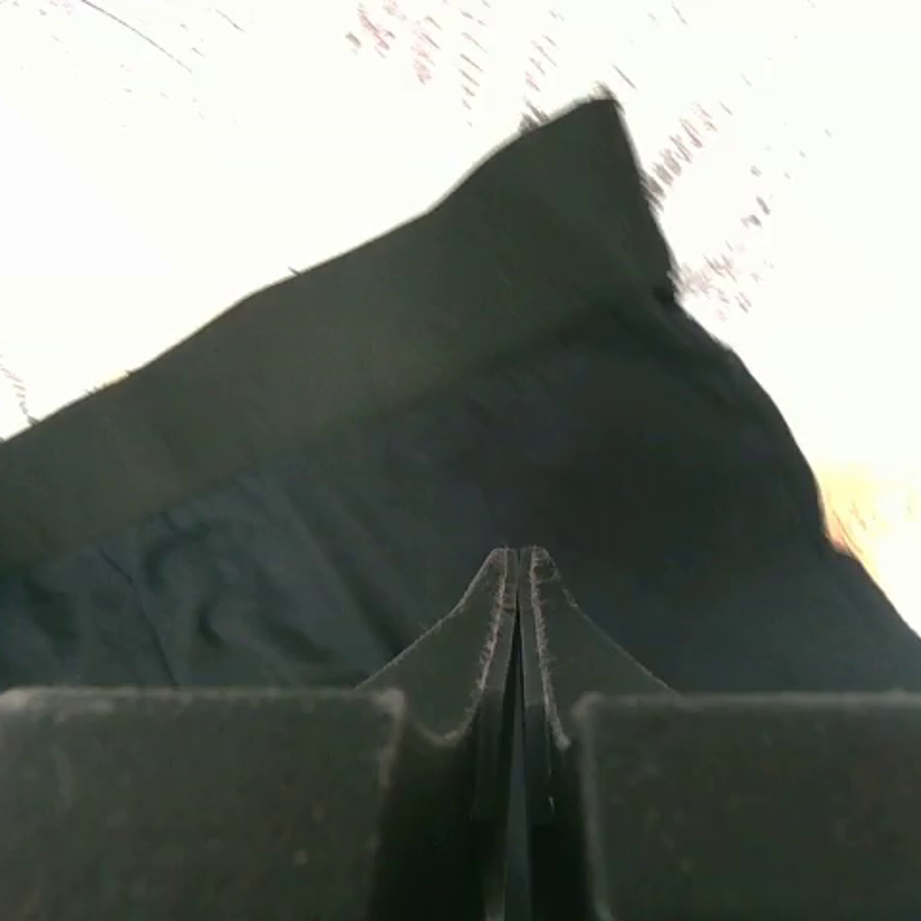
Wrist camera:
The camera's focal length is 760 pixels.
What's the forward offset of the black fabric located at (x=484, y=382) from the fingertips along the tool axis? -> 2.0 inches
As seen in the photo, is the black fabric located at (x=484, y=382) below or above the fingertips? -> above
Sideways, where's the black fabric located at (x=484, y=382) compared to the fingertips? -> left: 0.4 inches
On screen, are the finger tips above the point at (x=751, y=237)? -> no
